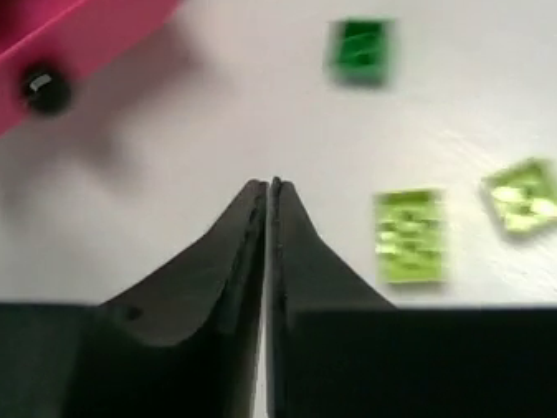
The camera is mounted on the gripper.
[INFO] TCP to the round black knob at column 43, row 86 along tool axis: 0.143 meters
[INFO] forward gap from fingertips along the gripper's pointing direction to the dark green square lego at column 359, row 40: 0.198 meters
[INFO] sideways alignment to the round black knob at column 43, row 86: 0.125 meters to the left
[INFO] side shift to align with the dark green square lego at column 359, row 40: 0.042 meters to the right
